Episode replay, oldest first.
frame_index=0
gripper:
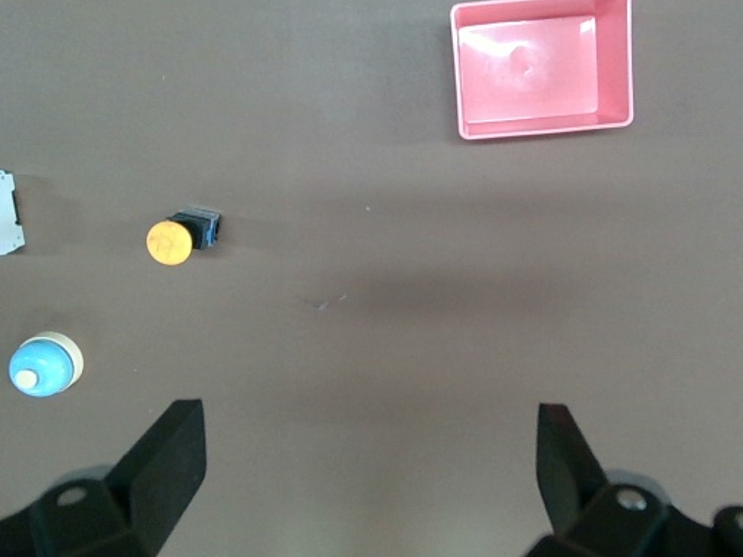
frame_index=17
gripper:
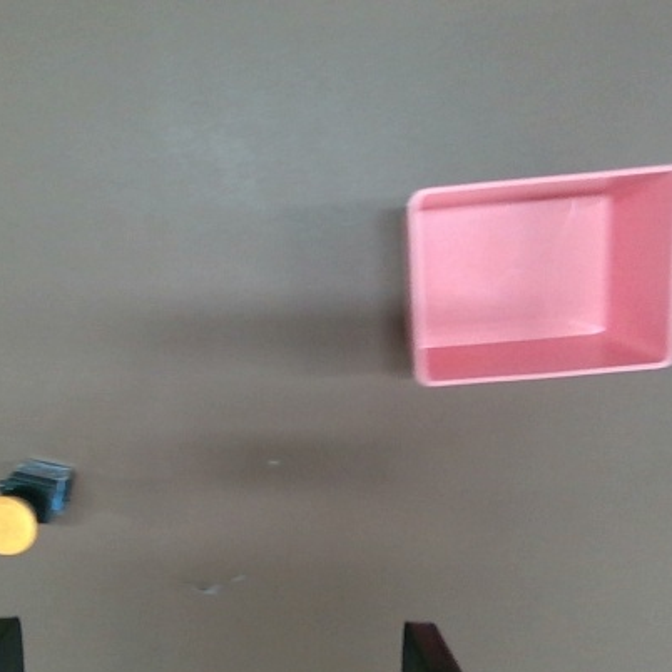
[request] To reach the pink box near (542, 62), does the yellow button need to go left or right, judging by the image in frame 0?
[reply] Right
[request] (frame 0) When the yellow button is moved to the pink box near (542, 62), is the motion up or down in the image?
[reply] Up
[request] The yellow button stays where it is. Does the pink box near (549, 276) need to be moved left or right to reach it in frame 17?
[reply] Left
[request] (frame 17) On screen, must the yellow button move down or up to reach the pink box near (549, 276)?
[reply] Up
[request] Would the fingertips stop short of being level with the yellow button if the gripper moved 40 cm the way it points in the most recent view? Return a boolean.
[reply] False
